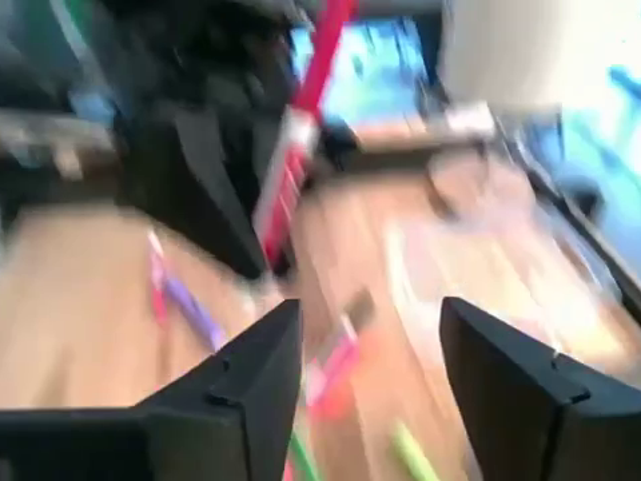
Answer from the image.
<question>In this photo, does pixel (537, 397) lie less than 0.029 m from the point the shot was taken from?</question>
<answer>Nope.</answer>
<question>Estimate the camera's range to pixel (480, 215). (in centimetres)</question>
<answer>Roughly 55.5 cm.</answer>
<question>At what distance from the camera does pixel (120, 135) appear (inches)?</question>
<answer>About 6.8 in from the camera.</answer>
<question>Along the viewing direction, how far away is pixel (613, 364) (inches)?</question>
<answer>Its depth is about 16.4 in.</answer>
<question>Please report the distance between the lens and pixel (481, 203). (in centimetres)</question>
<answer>Maybe 55.8 cm.</answer>
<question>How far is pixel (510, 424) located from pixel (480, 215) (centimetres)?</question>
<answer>That's roughly 51.9 cm.</answer>
